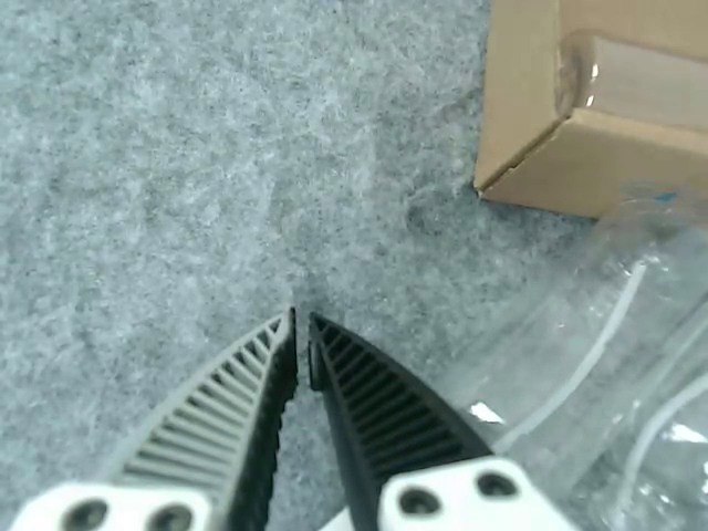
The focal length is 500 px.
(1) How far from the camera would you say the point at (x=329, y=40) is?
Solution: 19.5 cm
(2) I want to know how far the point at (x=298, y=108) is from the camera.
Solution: 18.7 cm
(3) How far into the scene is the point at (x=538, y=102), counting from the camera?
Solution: 15.0 cm
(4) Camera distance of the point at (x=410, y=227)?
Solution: 18.2 cm
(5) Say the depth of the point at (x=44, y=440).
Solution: 15.6 cm
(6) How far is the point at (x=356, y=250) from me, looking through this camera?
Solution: 17.8 cm
